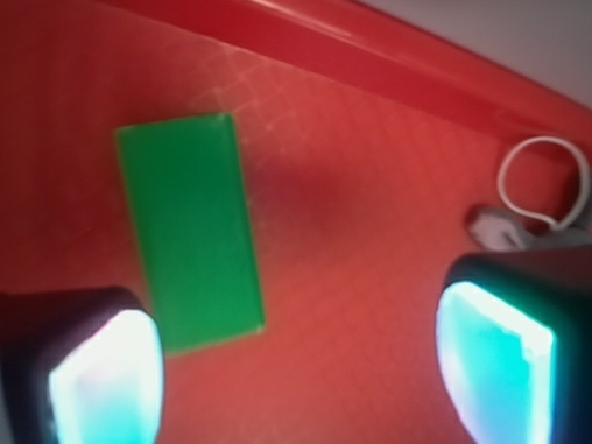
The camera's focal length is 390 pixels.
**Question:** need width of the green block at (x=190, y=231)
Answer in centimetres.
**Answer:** 3.1 centimetres

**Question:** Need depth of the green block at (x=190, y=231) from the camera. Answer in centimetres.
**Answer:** 10.5 centimetres

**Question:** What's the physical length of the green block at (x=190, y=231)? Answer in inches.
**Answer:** 2.6 inches

